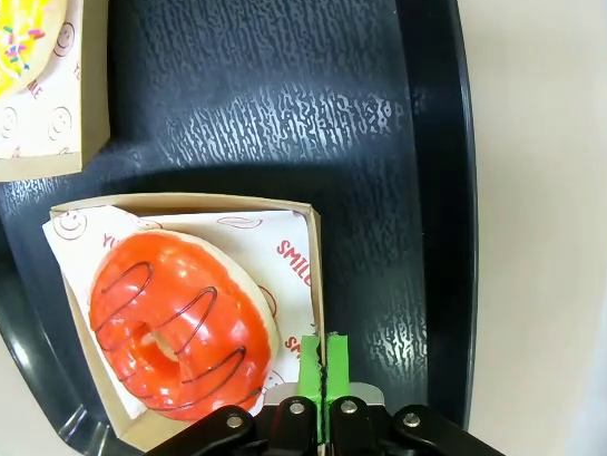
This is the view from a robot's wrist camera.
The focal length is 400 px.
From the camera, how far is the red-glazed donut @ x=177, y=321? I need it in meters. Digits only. 0.139
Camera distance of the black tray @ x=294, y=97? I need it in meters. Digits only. 0.163
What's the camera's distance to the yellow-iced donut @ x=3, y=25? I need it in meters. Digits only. 0.131
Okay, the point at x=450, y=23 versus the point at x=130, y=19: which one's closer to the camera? point at x=450, y=23
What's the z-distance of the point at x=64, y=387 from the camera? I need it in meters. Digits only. 0.248
